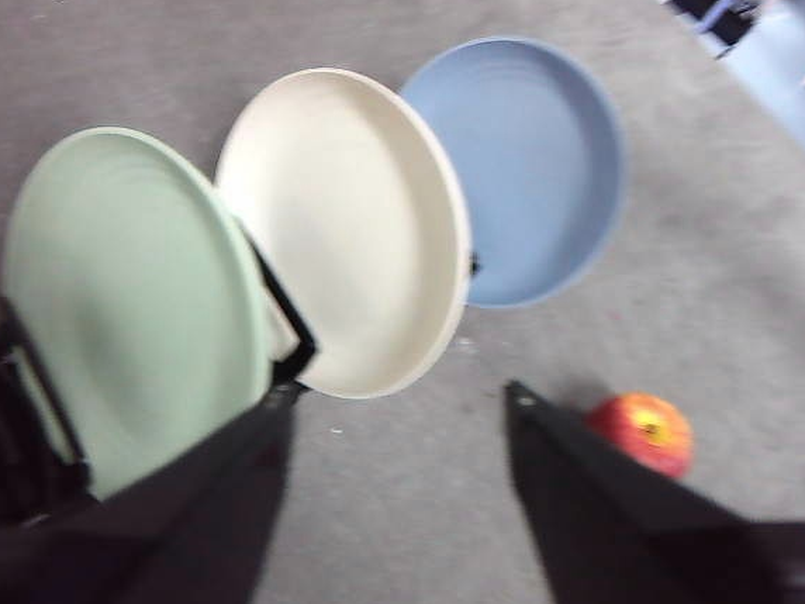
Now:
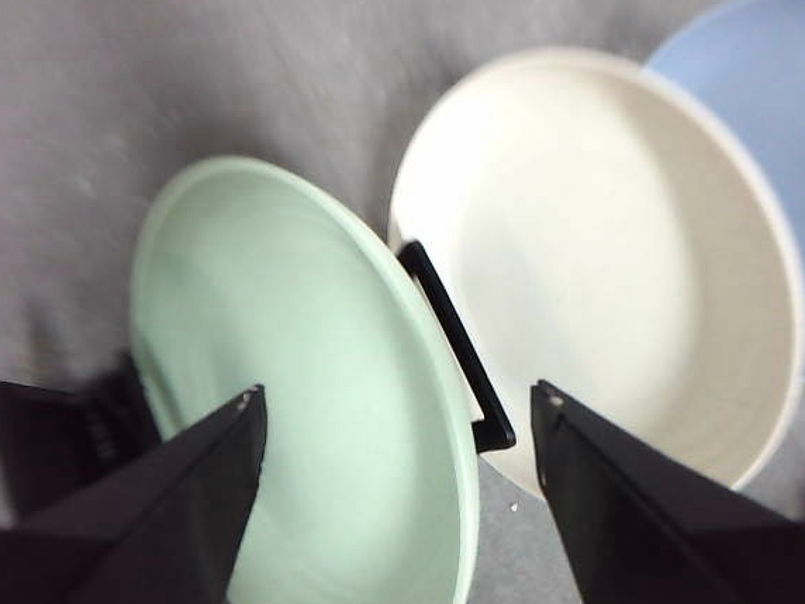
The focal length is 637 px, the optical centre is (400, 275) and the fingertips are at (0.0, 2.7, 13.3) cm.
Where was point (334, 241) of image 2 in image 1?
[166, 177]
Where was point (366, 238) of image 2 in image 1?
[193, 171]
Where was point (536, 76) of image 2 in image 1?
[304, 87]
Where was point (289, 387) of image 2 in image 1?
[137, 320]
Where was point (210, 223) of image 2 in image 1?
[67, 197]
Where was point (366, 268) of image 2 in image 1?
[195, 199]
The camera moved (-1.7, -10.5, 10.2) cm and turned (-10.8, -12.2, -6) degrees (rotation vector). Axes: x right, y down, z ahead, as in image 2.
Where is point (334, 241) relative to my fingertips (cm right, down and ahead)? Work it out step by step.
In image 1: (166, 177)
Lens distortion: small
Corrected for the turn = (166, 177) rotated by (10.8, 12.2, 6) degrees = (321, 40)
Parallax in y = 40 - 241 = -201 px
Pixels from centre = 40 - 275 = -235 px
Depth = (focal length * move down - pixels from centre * move ahead) / parallax = (637 * (-10.5) - (-235) * 10.2) / (-201) = (-6688.5 - (-2397)) / (-201) = -4291.5 / (-201) = 21.4 cm
Right of the camera = (x - centre x) * depth / focal length = (334 - 400) * 21.4 / 637 = -2.2 cm
Down from the camera = (y - centre y) * depth / focal length = (241 - 275) * 21.4 / 637 = -1.1 cm
Offset = (right, down, depth) - fingertips = (-2.2, -1.1, 21.4) - (0.0, 2.7, 13.3) = (-2.2, -3.8, 8.1) cm
Would closing now pinch that exact spot? no
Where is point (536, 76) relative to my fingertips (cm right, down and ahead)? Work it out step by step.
In image 1: (304, 87)
Lens distortion: small
Corrected for the turn = (304, 87) rotated by (10.8, 12.2, 6) degrees = (467, -54)
Parallax in y = -54 - 76 = -130 px
Pixels from centre = -54 - 275 = -329 px
Depth = (focal length * move down - pixels from centre * move ahead) / parallax = (637 * (-10.5) - (-329) * 10.2) / (-130) = (-6688.5 - (-3355.8)) / (-130) = -3332.7 / (-130) = 25.6 cm
Right of the camera = (x - centre x) * depth / focal length = (536 - 400) * 25.6 / 637 = 5.5 cm
Down from the camera = (y - centre y) * depth / focal length = (76 - 275) * 25.6 / 637 = -8.0 cm
Offset = (right, down, depth) - fingertips = (5.5, -8.0, 25.6) - (0.0, 2.7, 13.3) = (5.5, -10.7, 12.3) cm
Would closing now pinch that exact spot? no
